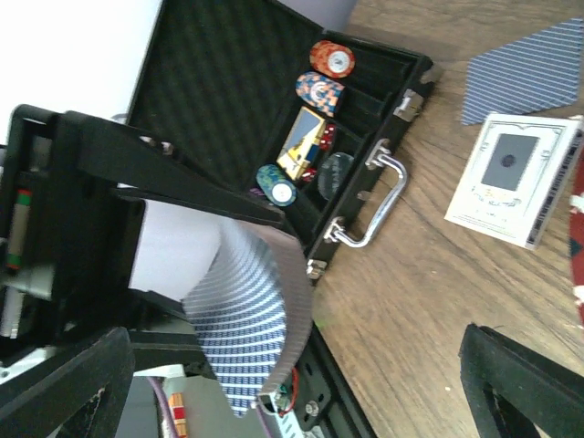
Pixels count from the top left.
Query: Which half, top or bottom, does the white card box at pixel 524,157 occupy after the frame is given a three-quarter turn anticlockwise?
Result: Bottom.
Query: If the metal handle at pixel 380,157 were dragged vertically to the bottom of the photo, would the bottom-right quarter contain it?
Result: Yes.
